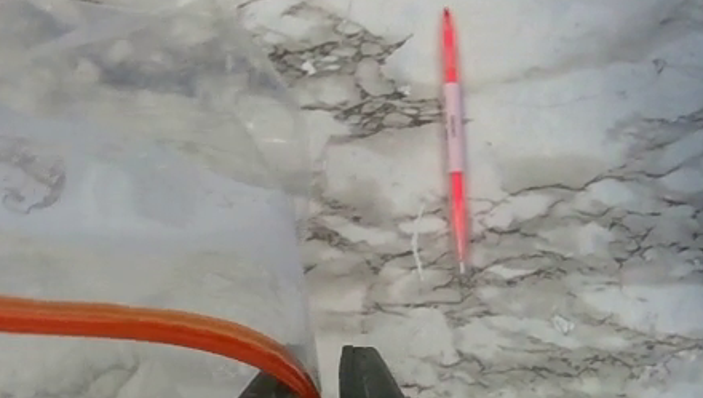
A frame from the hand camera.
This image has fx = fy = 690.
Depth reading at the spot at pixel (19, 226)?
1. 83.3 cm
2. 38.5 cm
2. 38.5 cm
Is the camera more than 81 cm away from the spot at pixel (47, 275)?
1. No
2. Yes
1. No
How far from the camera would you say the spot at pixel (266, 71) is?
1. 22.7 cm
2. 39.4 cm
2. 39.4 cm
Tell me the distance from the viewpoint to the spot at pixel (45, 392).
1. 77.5 cm
2. 36.1 cm
2. 36.1 cm
Give the 3D distance separating the spot at pixel (214, 101) and the spot at pixel (45, 392).
1. 3.3 cm
2. 5.8 cm
3. 10.3 cm
4. 18.2 cm
4. 18.2 cm
